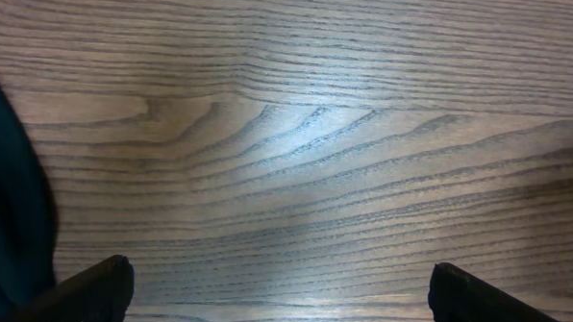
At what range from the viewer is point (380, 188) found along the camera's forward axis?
0.643ft

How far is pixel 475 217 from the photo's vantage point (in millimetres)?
206

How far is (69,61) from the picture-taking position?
16.7 cm

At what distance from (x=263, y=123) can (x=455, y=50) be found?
0.13 m

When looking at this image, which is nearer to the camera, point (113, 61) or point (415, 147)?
point (113, 61)

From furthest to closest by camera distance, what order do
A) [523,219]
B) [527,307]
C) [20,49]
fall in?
[523,219] → [20,49] → [527,307]

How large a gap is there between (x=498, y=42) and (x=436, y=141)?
0.07 meters

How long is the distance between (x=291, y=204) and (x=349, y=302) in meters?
0.08

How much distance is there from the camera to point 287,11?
0.586ft

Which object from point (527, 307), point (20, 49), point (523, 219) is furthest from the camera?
point (523, 219)

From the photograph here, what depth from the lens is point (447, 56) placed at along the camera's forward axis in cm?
19.3

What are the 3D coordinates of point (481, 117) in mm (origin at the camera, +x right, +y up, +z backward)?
(125, 28, -200)

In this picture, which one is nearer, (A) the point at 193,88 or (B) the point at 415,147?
(A) the point at 193,88

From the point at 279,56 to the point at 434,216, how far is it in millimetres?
141

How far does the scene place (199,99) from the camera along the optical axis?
17.7 cm

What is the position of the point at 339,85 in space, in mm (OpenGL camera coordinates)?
(32, 45, -186)

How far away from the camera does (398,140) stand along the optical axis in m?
0.19

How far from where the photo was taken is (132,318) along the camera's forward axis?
0.18 m

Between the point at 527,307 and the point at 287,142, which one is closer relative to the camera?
the point at 527,307

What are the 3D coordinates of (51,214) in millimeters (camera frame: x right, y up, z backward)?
(-132, -30, -172)

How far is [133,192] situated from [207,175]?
43 mm

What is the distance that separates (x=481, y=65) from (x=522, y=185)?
8.5 cm

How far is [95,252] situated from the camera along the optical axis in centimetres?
17.8
